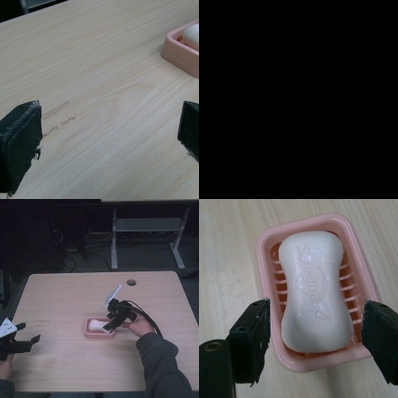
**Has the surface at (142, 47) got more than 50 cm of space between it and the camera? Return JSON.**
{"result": false}

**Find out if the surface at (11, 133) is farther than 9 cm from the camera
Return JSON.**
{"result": false}

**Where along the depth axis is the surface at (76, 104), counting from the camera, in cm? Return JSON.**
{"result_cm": 23.7}

